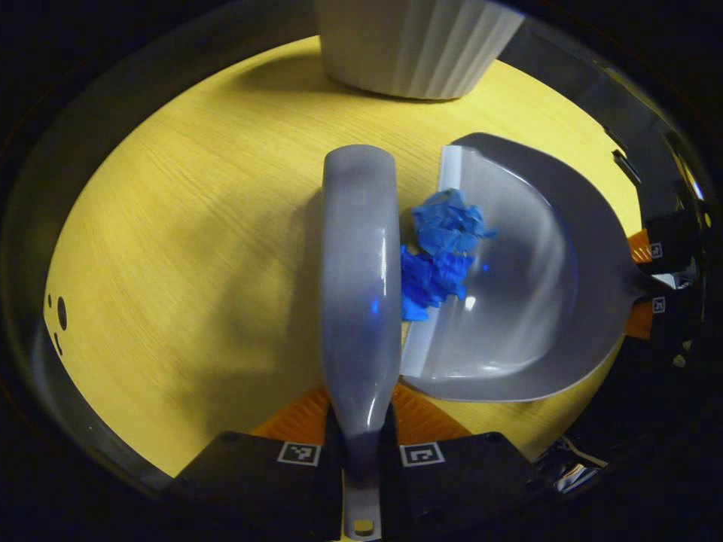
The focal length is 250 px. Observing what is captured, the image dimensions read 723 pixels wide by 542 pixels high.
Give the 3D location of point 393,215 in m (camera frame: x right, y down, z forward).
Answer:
(0.014, -0.028, 0.105)

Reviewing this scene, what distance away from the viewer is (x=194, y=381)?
14.4 centimetres

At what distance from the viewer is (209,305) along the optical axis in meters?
0.152

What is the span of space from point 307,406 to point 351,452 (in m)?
0.032

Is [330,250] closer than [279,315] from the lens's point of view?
Yes

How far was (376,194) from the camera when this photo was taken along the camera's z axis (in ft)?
0.336

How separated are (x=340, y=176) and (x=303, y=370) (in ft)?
0.455

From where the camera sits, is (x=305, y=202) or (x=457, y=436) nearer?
(x=457, y=436)

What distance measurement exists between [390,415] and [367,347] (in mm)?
40

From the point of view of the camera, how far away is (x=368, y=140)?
0.561 ft

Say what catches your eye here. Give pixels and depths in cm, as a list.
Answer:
- broom (360,278): 9.4 cm

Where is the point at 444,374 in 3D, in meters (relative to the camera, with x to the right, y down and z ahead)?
(0.055, 0.077, 0.139)

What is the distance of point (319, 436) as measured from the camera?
0.233 ft

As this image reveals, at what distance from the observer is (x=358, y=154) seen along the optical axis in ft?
0.348

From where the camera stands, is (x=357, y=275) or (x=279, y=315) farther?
(x=279, y=315)

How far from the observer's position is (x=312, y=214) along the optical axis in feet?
0.532

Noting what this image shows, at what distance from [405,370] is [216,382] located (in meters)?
0.145

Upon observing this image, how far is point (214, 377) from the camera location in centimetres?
14.6
